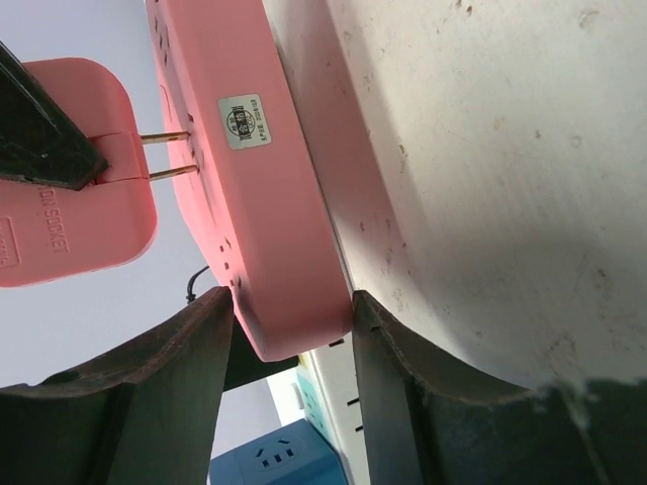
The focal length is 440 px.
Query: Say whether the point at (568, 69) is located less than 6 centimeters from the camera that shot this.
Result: No.
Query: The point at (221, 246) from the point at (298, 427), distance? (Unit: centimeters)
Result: Approximately 13.6 centimeters.
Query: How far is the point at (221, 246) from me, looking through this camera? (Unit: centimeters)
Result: Approximately 14.7 centimeters.
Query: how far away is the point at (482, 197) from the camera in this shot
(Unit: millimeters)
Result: Approximately 111 millimeters.
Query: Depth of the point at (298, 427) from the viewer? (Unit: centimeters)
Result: Approximately 23.7 centimeters.
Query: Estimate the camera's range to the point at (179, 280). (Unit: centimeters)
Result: Approximately 64.4 centimeters.
